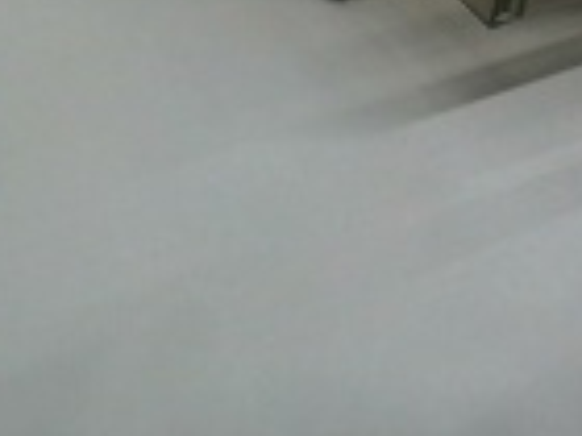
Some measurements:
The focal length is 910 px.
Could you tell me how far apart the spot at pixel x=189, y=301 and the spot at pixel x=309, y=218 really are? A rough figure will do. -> Between the spot at pixel x=189, y=301 and the spot at pixel x=309, y=218, the distance is 3 centimeters.
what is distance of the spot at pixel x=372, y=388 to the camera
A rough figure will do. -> The z-distance from the camera to the spot at pixel x=372, y=388 is 17 centimeters.
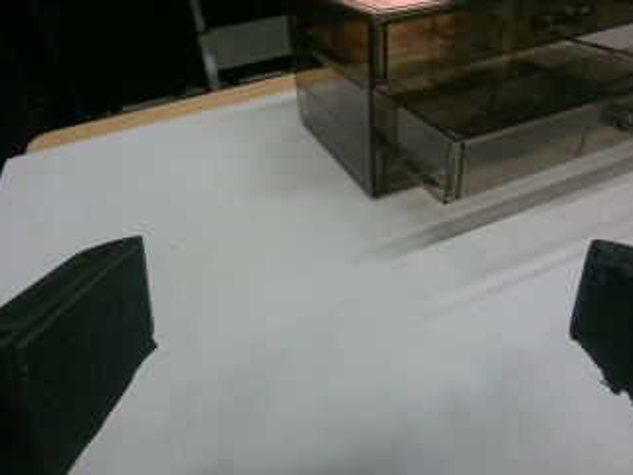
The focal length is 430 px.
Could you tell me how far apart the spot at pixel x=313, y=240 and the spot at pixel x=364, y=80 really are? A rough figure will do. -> Between the spot at pixel x=313, y=240 and the spot at pixel x=364, y=80, the distance is 9 centimeters.
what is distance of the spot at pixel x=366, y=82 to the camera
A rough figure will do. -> The z-distance from the camera to the spot at pixel x=366, y=82 is 23 centimeters.
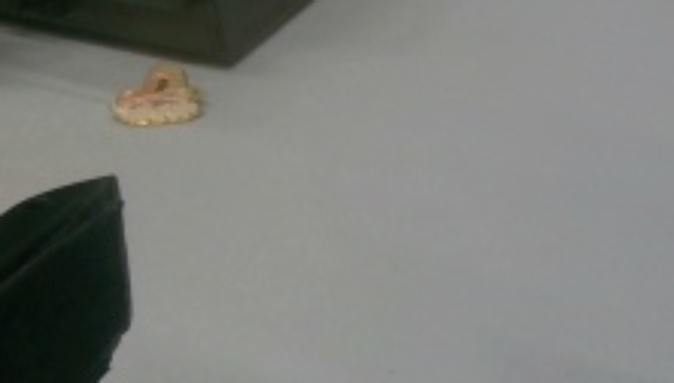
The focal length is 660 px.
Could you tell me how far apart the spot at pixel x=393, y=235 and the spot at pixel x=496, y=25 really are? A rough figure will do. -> Between the spot at pixel x=393, y=235 and the spot at pixel x=496, y=25, the distance is 16 centimeters.
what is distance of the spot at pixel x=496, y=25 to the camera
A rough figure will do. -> The z-distance from the camera to the spot at pixel x=496, y=25 is 33 centimeters.
